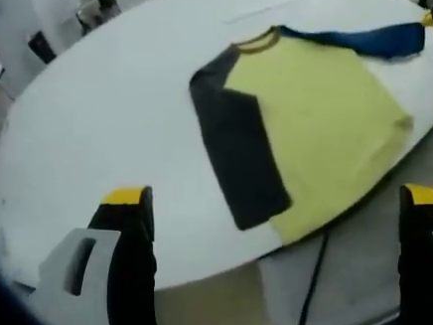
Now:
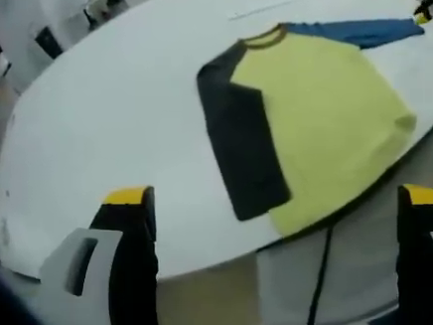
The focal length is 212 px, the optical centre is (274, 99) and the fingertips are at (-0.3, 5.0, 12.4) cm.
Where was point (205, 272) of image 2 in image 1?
[204, 282]
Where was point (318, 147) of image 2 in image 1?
[317, 152]
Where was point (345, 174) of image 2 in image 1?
[345, 177]
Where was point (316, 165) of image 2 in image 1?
[315, 170]
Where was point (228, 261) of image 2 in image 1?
[229, 270]
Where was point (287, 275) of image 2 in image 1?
[291, 281]
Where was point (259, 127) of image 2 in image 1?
[256, 133]
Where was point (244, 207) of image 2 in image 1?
[244, 216]
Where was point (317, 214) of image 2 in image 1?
[319, 219]
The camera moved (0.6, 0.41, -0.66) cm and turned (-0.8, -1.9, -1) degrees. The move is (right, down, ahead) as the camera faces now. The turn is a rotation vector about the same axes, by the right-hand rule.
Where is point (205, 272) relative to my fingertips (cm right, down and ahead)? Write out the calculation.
Match in image 1: (204, 282)
Lens distortion: too large to triangulate
Depth by eye: about 21.4 cm
Right of the camera: about -10.0 cm
Down from the camera: about 24.9 cm
From the fingertips = (right, down, depth) - fingertips = (-10.0, 24.9, 21.4) - (-0.3, 5.0, 12.4) = (-9.7, 19.9, 9.0) cm
Would closing now pinch that exact spot? no
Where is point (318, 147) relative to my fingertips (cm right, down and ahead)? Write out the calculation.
Match in image 1: (317, 152)
Lens distortion: small
Corrected for the turn = (317, 152) rotated by (0.8, 1.9, 1) degrees = (323, 150)
Disparity in x = 323 - 318 = 5 px, too small to triangulate
Depth by eye: about 33.0 cm
Right of the camera: about 7.0 cm
Down from the camera: about 7.7 cm
From the fingertips = (right, down, depth) - fingertips = (7.0, 7.7, 33.0) - (-0.3, 5.0, 12.4) = (7.3, 2.7, 20.6) cm
Would closing now pinch that exact spot? no
